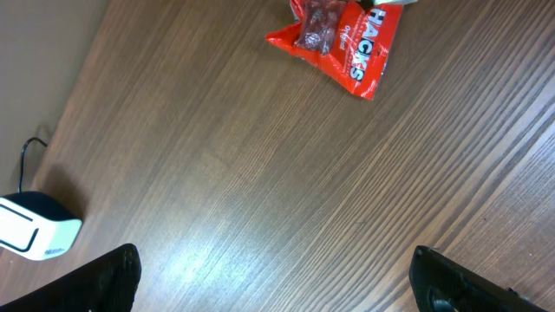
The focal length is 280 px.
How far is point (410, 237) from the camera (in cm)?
37.9
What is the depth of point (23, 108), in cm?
48.0
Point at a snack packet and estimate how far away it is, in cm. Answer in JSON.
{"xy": [340, 37], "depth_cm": 35.0}
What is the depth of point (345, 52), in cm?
35.5
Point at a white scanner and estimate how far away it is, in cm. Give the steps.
Position in the image: (39, 225)
Edges: (41, 193), (41, 259)
Span in pixels = 259 - 193 = 66 px
Actual span ≈ 11.9 cm
Depth = focal length * actual span / span in pixels = 280 * 11.9 / 66 = 50.5 cm
